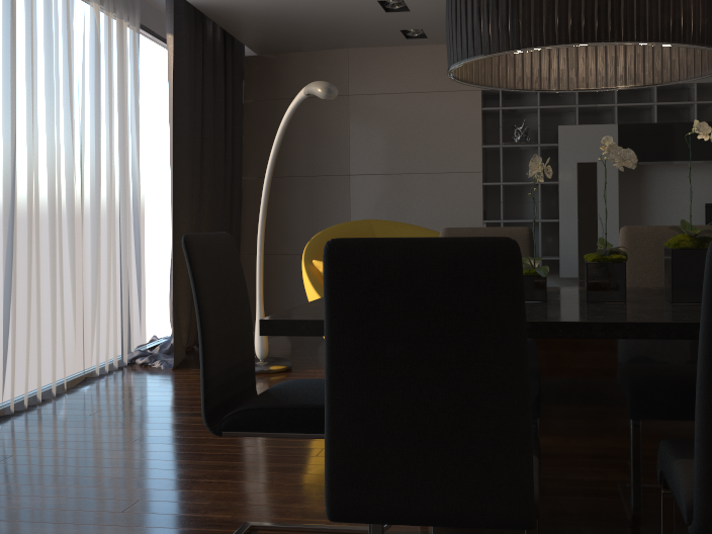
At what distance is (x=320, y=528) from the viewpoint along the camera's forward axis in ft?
9.52

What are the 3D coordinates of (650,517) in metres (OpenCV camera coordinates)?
(0.82, 0.69, 2.45)

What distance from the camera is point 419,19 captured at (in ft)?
21.6

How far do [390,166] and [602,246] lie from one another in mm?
5228

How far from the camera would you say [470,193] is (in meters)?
7.54

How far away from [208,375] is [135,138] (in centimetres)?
422

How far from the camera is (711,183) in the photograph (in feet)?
24.5

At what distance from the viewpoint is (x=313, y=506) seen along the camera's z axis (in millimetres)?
3166

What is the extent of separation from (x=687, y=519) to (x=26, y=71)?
4254mm

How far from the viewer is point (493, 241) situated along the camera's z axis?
1.61 metres

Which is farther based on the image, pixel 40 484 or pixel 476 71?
pixel 40 484

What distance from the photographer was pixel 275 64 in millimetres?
7958

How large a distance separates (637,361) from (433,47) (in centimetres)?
554

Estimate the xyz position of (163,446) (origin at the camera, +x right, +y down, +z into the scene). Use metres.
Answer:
(-0.85, 0.80, 4.06)

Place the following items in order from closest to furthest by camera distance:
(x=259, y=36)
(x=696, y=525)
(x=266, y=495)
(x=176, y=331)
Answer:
1. (x=696, y=525)
2. (x=266, y=495)
3. (x=176, y=331)
4. (x=259, y=36)

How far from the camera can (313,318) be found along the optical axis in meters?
2.19

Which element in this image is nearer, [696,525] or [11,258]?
[696,525]

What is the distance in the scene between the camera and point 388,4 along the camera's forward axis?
6.21 metres

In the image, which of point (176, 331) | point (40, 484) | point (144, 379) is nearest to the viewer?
point (40, 484)

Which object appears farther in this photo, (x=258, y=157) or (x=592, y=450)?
(x=258, y=157)

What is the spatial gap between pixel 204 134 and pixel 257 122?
118 centimetres

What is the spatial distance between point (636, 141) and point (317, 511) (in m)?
5.15

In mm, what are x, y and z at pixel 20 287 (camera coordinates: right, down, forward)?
(-1779, 106, 4860)
